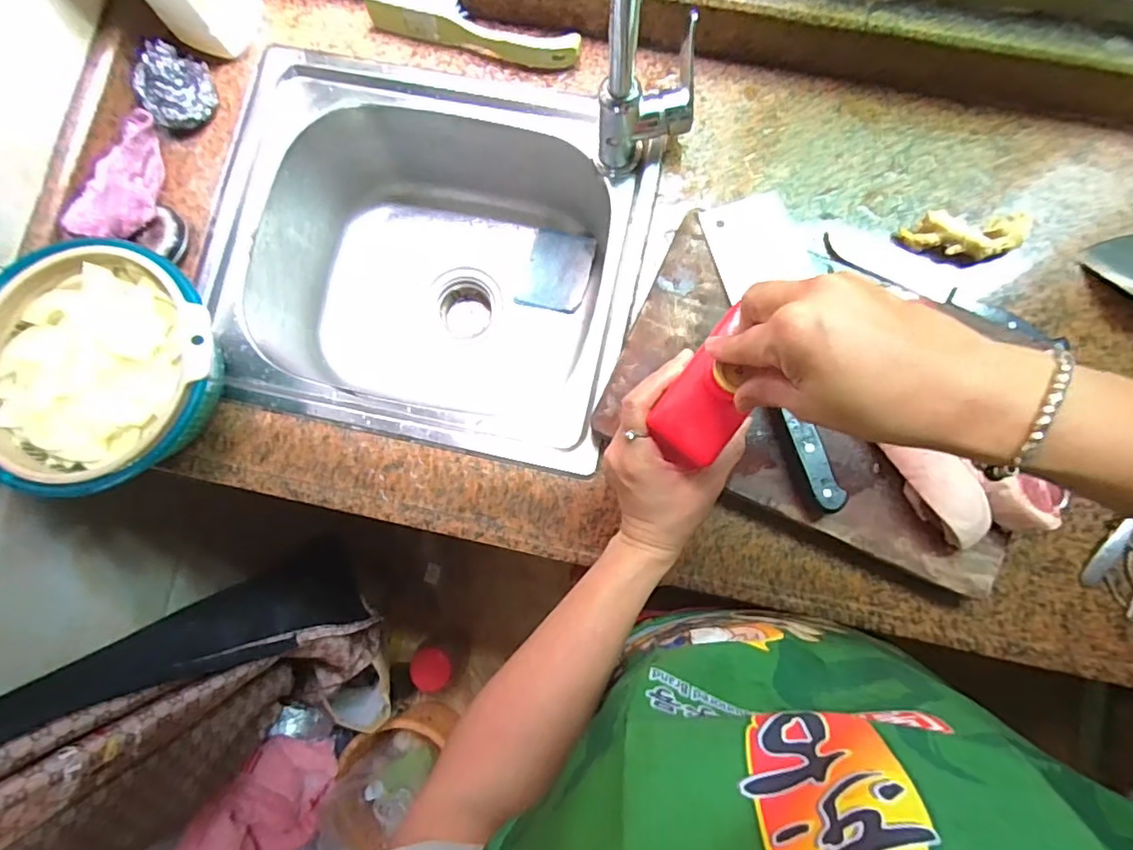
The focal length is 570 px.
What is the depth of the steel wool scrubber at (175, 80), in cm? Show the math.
Edge pixels: (172, 44), (172, 133)
Real size ~ 9.5 cm
Apparent size = 133 - 44 = 89 px
Depth = focal length * real size / apparent size = 570 * 9.5 / 89 = 60.8 cm
